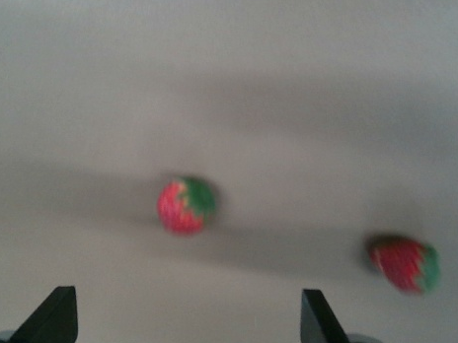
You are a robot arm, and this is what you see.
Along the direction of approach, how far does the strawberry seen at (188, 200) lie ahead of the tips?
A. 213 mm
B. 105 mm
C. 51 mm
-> C
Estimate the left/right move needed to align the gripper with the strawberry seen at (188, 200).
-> 5 mm left
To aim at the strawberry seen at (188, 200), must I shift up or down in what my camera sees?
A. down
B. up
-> B
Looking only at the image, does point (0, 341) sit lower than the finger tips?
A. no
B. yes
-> B
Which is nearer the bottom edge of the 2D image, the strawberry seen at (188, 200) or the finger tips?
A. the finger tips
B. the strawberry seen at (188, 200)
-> A
